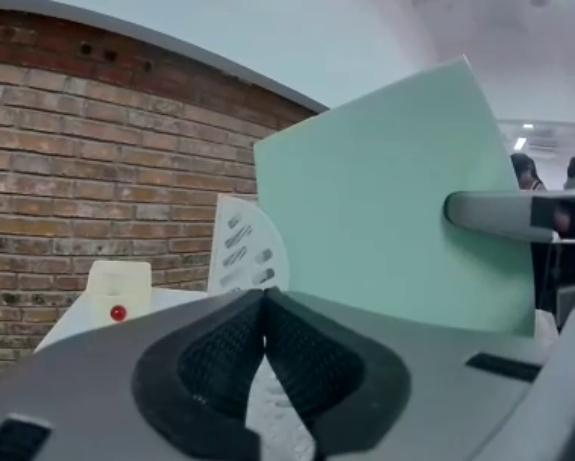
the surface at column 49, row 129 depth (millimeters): 370
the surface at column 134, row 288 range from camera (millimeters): 400
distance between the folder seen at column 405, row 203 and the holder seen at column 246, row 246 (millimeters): 155
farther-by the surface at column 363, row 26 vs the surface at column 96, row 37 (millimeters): 610
